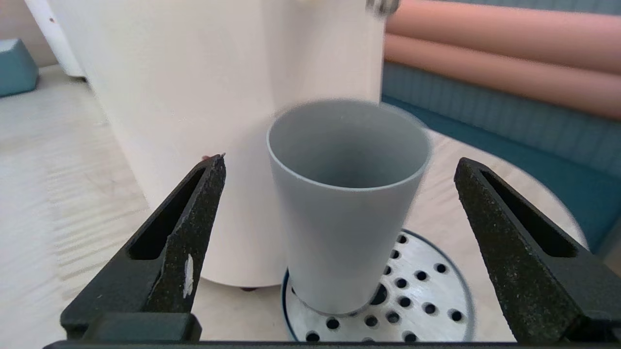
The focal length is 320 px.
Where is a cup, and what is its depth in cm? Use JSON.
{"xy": [350, 144], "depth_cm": 19.7}
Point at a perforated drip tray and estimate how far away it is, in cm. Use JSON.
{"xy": [419, 310], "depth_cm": 20.9}
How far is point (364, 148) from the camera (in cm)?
19.5
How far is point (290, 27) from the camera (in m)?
0.16
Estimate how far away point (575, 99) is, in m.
0.83
